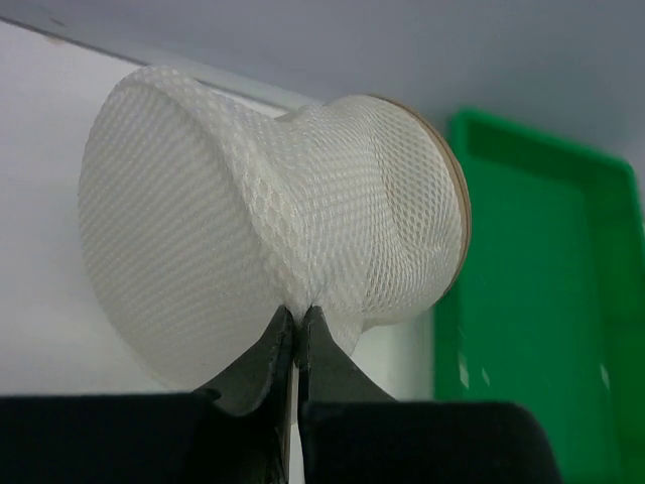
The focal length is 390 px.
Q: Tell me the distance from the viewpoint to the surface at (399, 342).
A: 36.6 centimeters.
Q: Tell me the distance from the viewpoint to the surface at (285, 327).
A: 11.8 centimeters.
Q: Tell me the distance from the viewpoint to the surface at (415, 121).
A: 20.5 centimeters.
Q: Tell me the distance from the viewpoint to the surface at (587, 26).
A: 31.7 centimeters.
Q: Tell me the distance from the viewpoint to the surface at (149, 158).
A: 15.5 centimeters.
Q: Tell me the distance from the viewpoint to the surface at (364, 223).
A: 16.7 centimeters.
